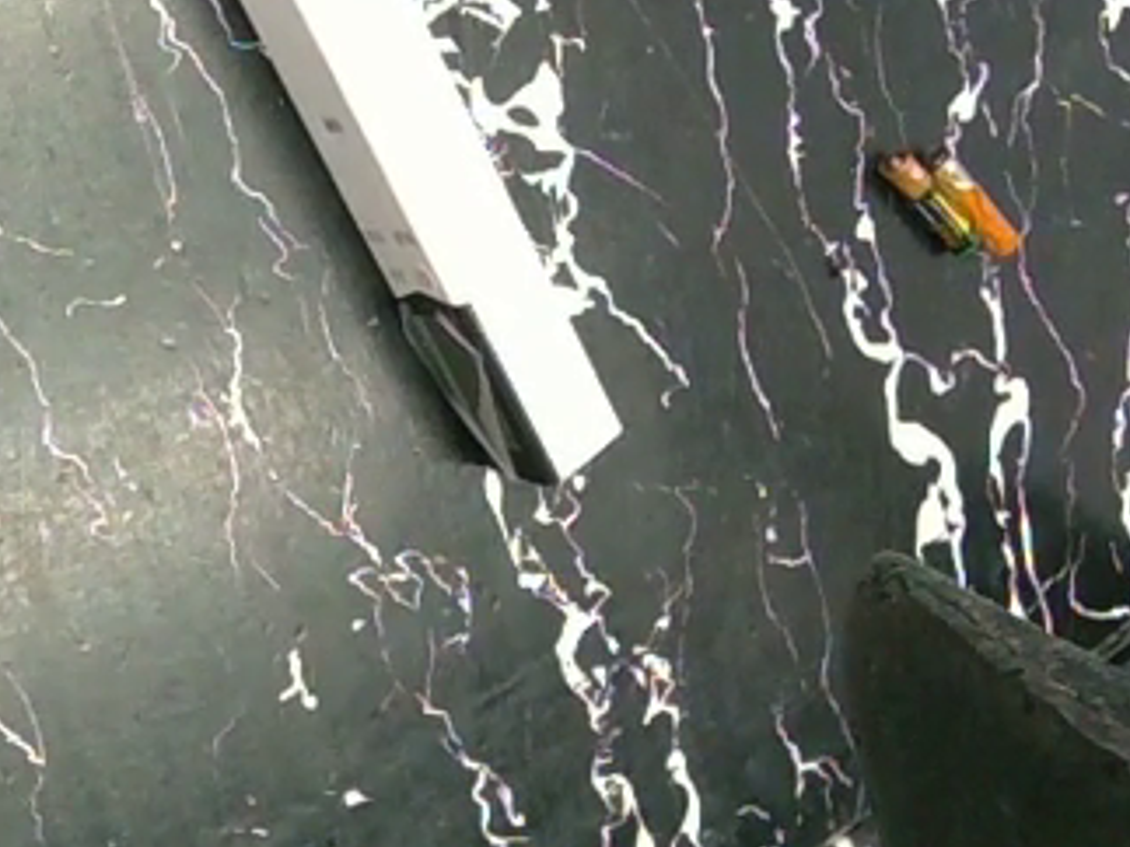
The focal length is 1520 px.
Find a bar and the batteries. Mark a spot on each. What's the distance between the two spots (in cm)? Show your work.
Bar: at (407, 162), depth ≈ 32.5 cm
Batteries: at (953, 197), depth ≈ 44.8 cm
Gap in the image plane ≈ 16.2 cm
Depth gap = 44.8 - 32.5 = 12.3 cm
Distance = sqrt(gap in the image plane^2 + depth gap^2) = sqrt(16.2^2 + 12.3^2) = 20.3 cm
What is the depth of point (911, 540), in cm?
46.7
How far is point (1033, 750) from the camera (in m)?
0.105
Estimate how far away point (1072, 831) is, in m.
0.099
